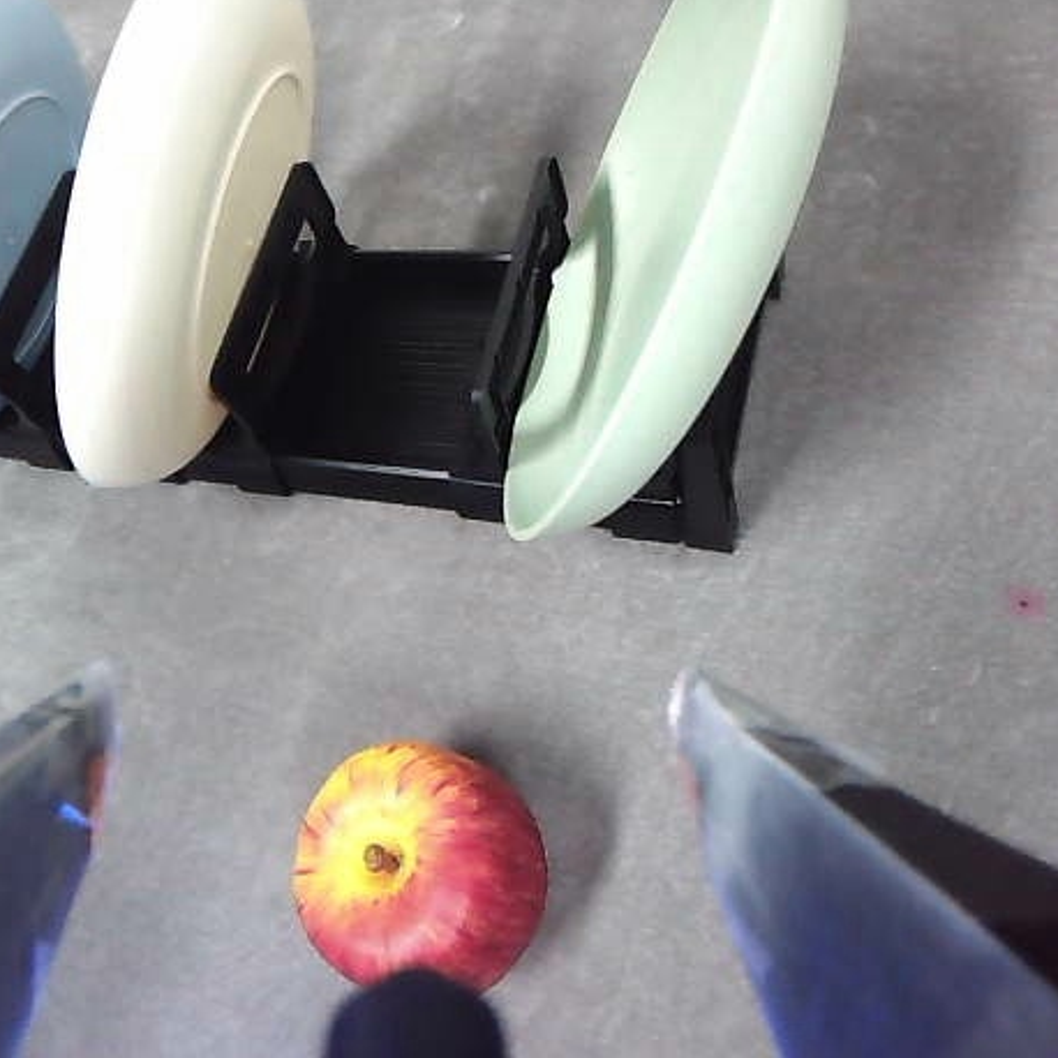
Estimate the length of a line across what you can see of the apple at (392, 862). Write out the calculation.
Physical span: about 7.2 cm
Opposite edges: (295, 857), (548, 871)
Span in pixels = sqrt((548 - 295)^2 + (871 - 857)^2) = 253 px
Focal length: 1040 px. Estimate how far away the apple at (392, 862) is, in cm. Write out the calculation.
Distance from the camera = focal length * physical span / span in pixels = 1040 * 7.2 / 253 = 29.6 cm
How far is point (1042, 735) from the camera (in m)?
0.30
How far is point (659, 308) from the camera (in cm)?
22.7
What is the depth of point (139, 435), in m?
0.33
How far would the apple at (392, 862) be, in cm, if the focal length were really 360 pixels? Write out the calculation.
Distance from the camera = focal length * physical span / span in pixels = 360 * 7.2 / 253 = 10.2 cm
